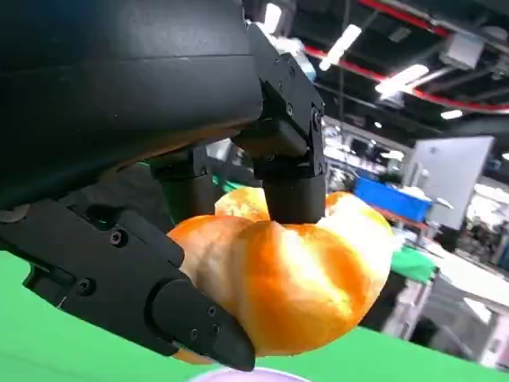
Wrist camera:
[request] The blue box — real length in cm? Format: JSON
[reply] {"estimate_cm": 23.5}
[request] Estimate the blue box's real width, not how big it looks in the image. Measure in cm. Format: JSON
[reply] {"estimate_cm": 6.9}
